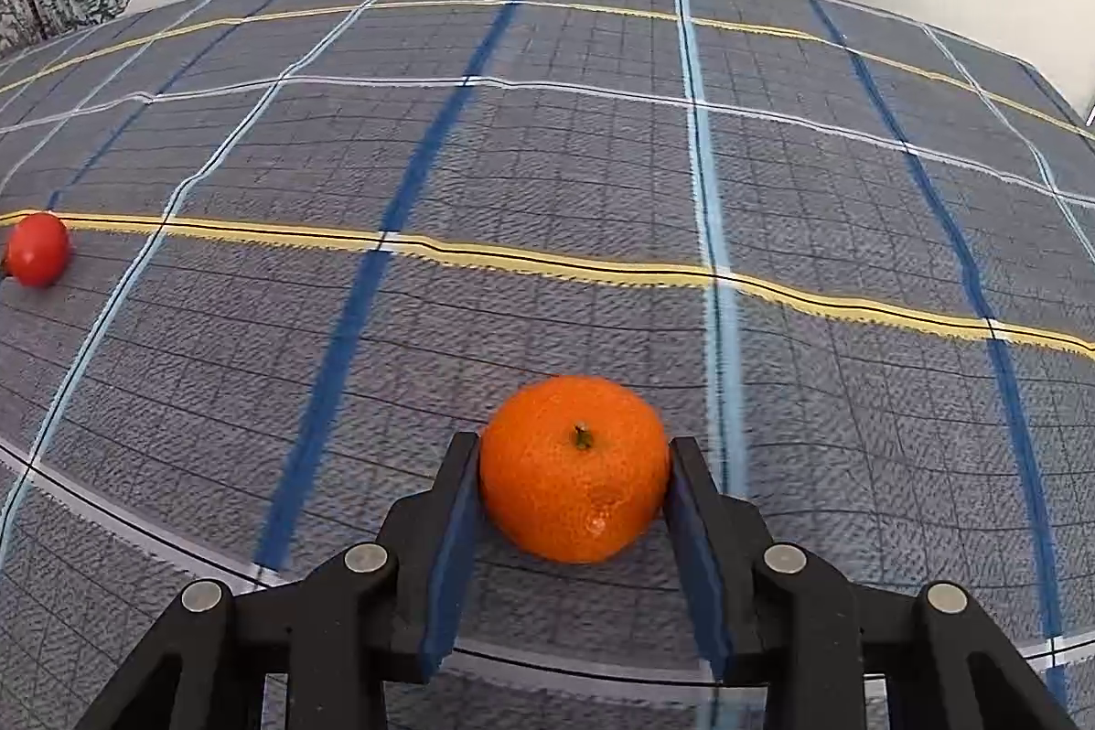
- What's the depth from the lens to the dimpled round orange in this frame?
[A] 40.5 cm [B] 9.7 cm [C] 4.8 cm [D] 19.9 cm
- [B]
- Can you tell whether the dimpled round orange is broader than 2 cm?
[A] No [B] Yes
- [B]
